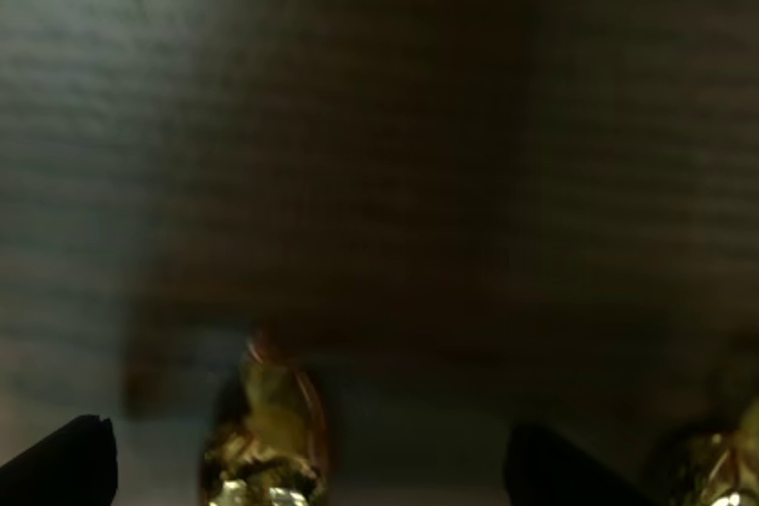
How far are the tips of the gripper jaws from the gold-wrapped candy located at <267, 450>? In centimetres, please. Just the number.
1.1
